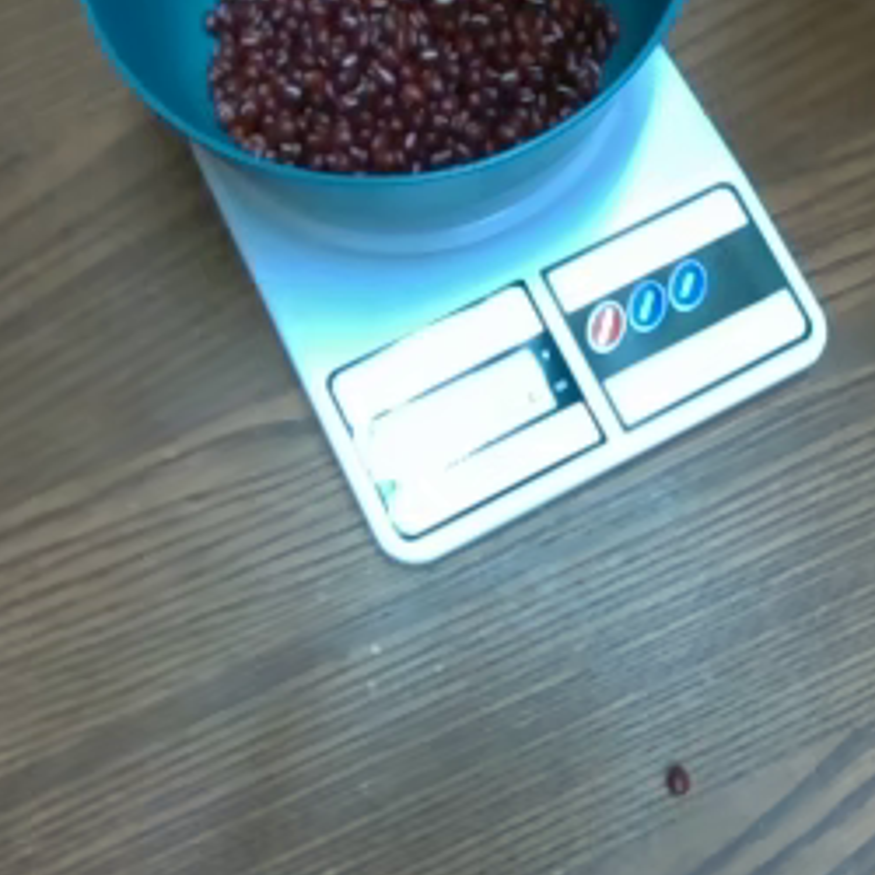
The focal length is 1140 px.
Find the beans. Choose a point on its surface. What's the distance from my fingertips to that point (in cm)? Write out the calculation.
Where the fingertips would meet: at (473, 703), depth ~ 9.5 cm
Beans: at (414, 19), depth ~ 33.9 cm
Ahead = object depth - fingertip depth = 33.9 - 9.5 = 24.4 cm
Right of the fingertips ~ -2.0 cm
Down from the fingertips ~ -11.8 cm
Distance = sqrt(ahead**2 + right**2 + down**2) = sqrt(24.4**2 + (-2.0)**2 + (-11.8)**2) = 27.2 cm
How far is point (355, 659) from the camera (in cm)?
33.8
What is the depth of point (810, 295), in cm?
35.4
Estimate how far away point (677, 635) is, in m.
0.338
